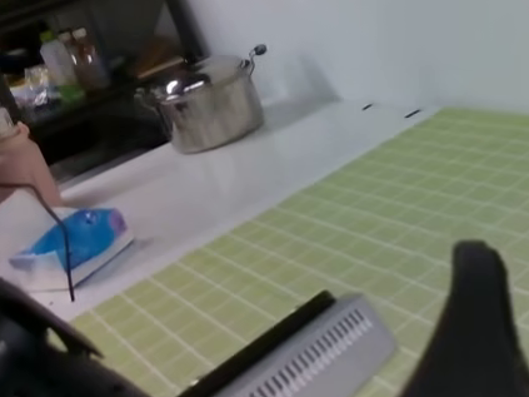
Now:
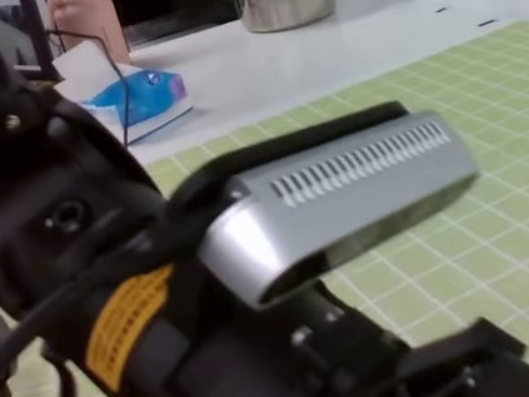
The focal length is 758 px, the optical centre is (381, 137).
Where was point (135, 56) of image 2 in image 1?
[67, 196]
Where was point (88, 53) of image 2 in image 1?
[21, 202]
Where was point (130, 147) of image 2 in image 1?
[76, 291]
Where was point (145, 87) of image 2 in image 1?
[84, 227]
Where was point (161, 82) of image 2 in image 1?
[100, 219]
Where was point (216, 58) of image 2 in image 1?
[152, 186]
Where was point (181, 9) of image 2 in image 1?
[106, 140]
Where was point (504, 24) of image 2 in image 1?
[430, 113]
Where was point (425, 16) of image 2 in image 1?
[353, 115]
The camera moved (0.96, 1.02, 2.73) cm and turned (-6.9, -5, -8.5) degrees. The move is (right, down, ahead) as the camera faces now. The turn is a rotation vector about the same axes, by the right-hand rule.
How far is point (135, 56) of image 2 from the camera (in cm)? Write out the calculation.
Match in image 1: (67, 196)
Lens distortion: small
Without the rotation = (67, 196) rotated by (6.9, 5, 8.5) degrees = (143, 64)
Parallax in x = 143 - 135 = 8 px, too small to triangulate
Depth by eye ≈ 146.2 cm
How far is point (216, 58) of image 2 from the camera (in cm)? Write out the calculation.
Match in image 1: (152, 186)
Lens distortion: small
Without the rotation = (152, 186) rotated by (6.9, 5, 8.5) degrees = (224, 66)
Parallax in x = 224 - 216 = 8 px, too small to triangulate
Depth by eye ≈ 134.9 cm
